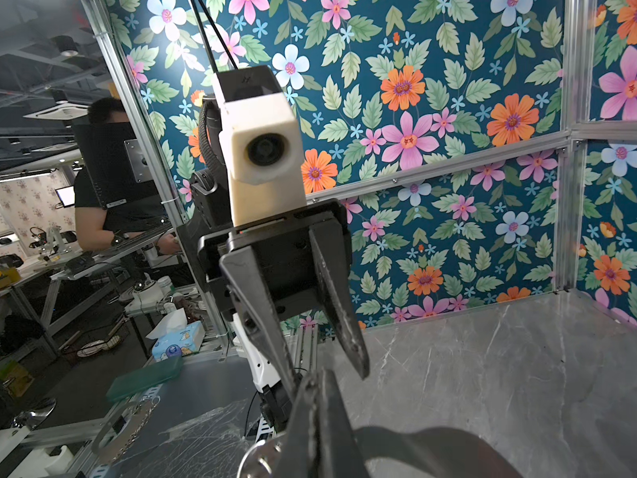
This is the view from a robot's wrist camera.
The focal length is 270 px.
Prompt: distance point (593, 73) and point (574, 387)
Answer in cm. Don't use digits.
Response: Sixty-two centimetres

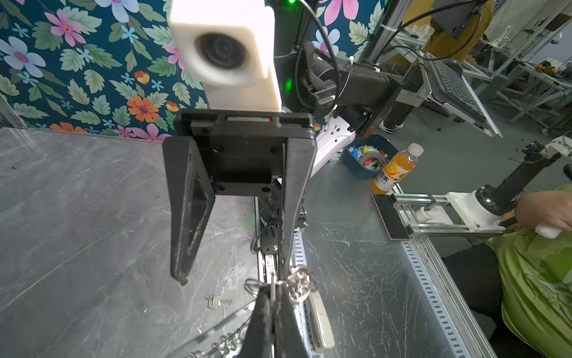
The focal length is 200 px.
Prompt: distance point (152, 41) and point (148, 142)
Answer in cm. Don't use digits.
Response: Twenty-seven centimetres

